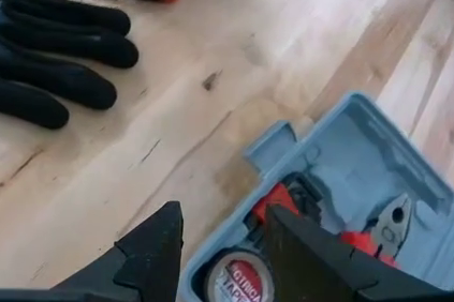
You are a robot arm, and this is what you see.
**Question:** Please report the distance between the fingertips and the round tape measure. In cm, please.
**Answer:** 9.7

